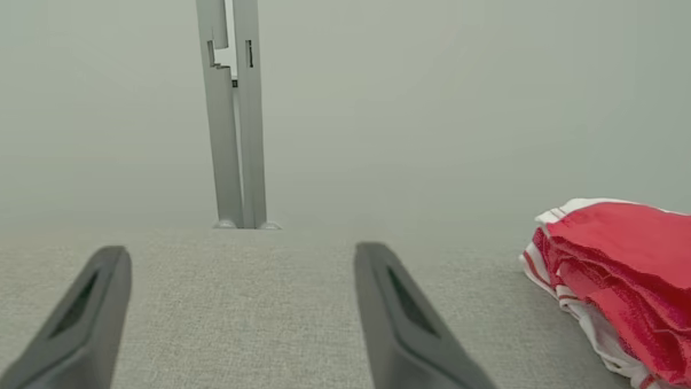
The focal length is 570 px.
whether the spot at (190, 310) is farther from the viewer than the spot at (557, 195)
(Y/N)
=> N
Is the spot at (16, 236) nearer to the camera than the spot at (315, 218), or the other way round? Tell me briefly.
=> The spot at (16, 236).
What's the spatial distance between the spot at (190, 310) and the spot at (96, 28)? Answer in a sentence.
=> They're about 53.8 cm apart.
